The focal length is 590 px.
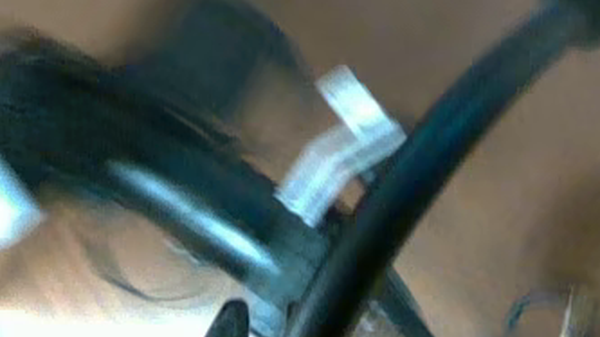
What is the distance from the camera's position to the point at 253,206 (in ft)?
0.94

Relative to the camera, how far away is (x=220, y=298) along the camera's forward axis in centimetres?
57.2

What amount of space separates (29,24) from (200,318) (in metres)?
0.48

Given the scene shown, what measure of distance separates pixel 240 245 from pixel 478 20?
0.996 ft

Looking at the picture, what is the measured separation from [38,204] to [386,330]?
161mm

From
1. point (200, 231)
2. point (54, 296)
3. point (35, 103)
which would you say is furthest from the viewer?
point (54, 296)

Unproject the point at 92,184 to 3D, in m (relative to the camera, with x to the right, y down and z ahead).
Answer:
(-0.092, 0.007, 0.255)

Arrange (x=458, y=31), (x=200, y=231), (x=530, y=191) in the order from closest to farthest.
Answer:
(x=200, y=231) < (x=530, y=191) < (x=458, y=31)

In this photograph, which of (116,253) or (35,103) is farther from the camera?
(116,253)

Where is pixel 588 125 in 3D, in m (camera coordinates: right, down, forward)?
(0.195, -0.030, 0.406)

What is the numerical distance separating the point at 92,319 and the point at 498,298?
0.47m

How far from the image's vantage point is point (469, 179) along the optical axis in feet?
1.47

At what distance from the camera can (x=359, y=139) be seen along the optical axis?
0.31 m

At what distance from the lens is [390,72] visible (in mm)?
517

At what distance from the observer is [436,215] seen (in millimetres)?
457

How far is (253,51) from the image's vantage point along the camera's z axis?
0.30 metres

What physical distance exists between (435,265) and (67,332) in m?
0.48

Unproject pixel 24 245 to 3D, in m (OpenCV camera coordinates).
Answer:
(-0.400, 0.112, 0.833)

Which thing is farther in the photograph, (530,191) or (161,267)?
(161,267)

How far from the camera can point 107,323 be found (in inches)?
26.34

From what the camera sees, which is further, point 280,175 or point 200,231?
point 280,175

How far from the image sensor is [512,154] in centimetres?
43.3

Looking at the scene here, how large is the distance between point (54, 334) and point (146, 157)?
558 millimetres
